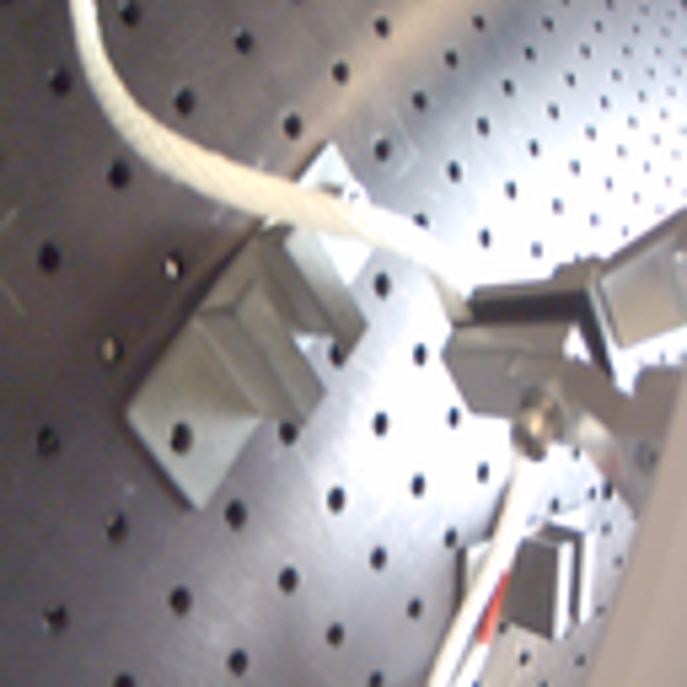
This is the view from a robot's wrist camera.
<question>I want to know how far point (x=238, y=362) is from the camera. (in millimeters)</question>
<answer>about 144 millimeters</answer>
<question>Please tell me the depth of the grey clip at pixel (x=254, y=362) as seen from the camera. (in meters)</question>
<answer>about 0.136 meters</answer>
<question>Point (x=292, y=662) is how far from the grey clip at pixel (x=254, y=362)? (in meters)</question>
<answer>about 0.081 meters</answer>
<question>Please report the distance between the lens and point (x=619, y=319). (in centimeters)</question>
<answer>about 11.4 centimeters</answer>
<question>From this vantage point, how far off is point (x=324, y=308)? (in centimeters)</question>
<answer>about 14.3 centimeters</answer>
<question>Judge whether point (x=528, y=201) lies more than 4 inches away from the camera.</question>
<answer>yes</answer>
